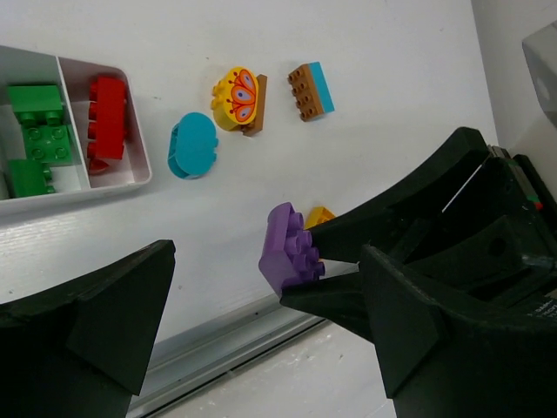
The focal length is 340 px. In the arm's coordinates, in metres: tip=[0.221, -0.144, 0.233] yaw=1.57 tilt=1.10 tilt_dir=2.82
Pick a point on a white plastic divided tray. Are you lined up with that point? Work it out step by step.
White plastic divided tray: at (22, 67)
Going straight down, the gripper lands at: (153, 251)
Gap right in the picture: about -0.109 m
Gap up in the picture: about 0.122 m
Picture right, in the arm's axes = (cos(yaw), sin(yaw)) = (cos(1.57), sin(1.57)) = (0.001, 1.000)
Picture up, in the arm's axes = (-sin(yaw), cos(yaw)) = (-1.000, 0.001)
Move = gap right * picture right + gap up * picture up = -0.109 * (0.001, 1.000) + 0.122 * (-1.000, 0.001) = (-0.122, -0.109) m
Target = tip + move = (0.221, -0.144) + (-0.122, -0.109) = (0.099, -0.253) m
Length of the move = sqrt((-0.122)^2 + (-0.109)^2) = 0.164 m
Lined up (within 0.02 m)? 0.164 >= 0.02, so no
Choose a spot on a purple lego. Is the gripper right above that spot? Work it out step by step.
Purple lego: at (289, 261)
Going straight down, the gripper lands at: (153, 251)
Gap right in the picture: about 0.024 m
Gap up in the picture: about -0.005 m
Picture right, in the arm's axes = (cos(yaw), sin(yaw)) = (cos(1.57), sin(1.57)) = (0.001, 1.000)
Picture up, in the arm's axes = (-sin(yaw), cos(yaw)) = (-1.000, 0.001)
Move = gap right * picture right + gap up * picture up = 0.024 * (0.001, 1.000) + (-0.005) * (-1.000, 0.001) = (0.005, 0.024) m
Target = tip + move = (0.221, -0.144) + (0.005, 0.024) = (0.226, -0.120) m
Length of the move = sqrt(0.005^2 + 0.024^2) = 0.025 m
Lined up (within 0.02 m)? 0.025 >= 0.02, so no
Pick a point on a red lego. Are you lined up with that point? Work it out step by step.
Red lego: at (107, 93)
Going straight down, the gripper lands at: (153, 251)
Gap right in the picture: about -0.056 m
Gap up in the picture: about 0.120 m
Picture right, in the arm's axes = (cos(yaw), sin(yaw)) = (cos(1.57), sin(1.57)) = (0.001, 1.000)
Picture up, in the arm's axes = (-sin(yaw), cos(yaw)) = (-1.000, 0.001)
Move = gap right * picture right + gap up * picture up = -0.056 * (0.001, 1.000) + 0.120 * (-1.000, 0.001) = (-0.120, -0.056) m
Target = tip + move = (0.221, -0.144) + (-0.120, -0.056) = (0.101, -0.200) m
Length of the move = sqrt((-0.120)^2 + (-0.056)^2) = 0.132 m
Lined up (within 0.02 m)? 0.132 >= 0.02, so no
